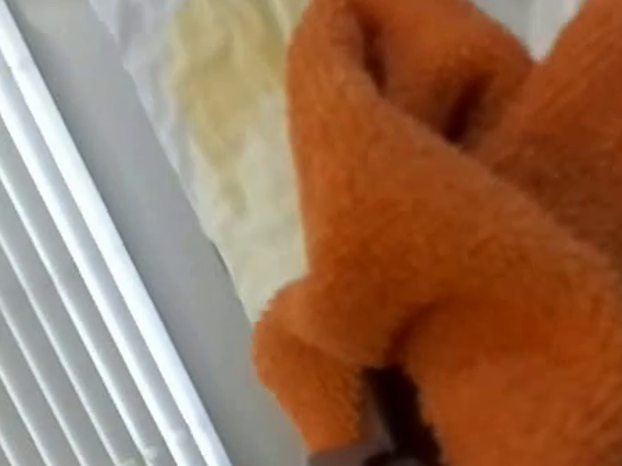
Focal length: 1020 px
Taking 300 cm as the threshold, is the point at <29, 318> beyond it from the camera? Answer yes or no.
no

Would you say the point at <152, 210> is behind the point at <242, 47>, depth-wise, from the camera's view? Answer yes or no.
yes

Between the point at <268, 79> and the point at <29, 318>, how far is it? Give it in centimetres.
approximately 63.3 cm

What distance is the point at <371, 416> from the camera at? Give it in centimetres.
approximately 14.5 cm

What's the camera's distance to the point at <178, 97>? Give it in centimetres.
approximately 106.9 cm

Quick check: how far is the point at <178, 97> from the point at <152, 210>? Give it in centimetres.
approximately 44.2 cm

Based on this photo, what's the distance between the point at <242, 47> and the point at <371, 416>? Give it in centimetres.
approximately 84.8 cm

